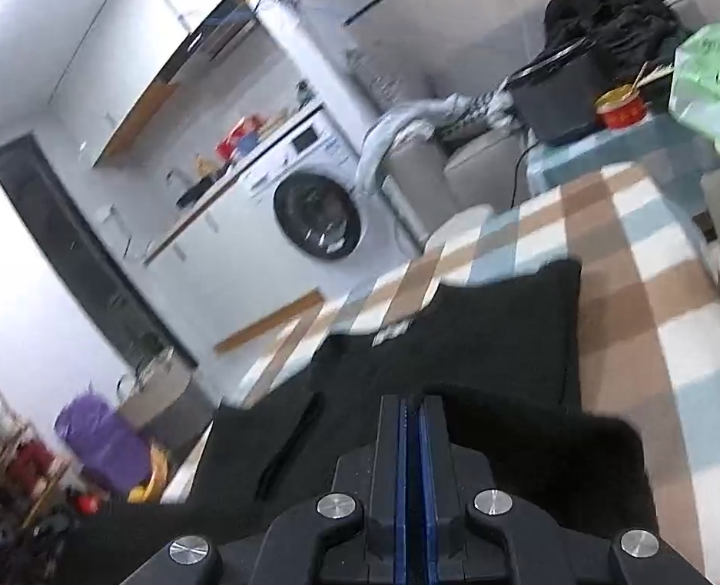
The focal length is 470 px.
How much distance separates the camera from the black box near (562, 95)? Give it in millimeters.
The black box near (562, 95) sits about 1106 millimeters away.

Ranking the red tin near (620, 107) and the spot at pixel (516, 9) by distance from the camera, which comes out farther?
The farther one is the spot at pixel (516, 9).

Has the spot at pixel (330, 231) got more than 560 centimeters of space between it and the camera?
No.

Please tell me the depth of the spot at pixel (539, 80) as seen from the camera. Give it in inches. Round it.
It's roughly 45 inches from the lens.

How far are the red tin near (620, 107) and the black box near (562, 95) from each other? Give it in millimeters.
Just about 248 millimeters.

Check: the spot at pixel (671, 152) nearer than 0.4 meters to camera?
No.

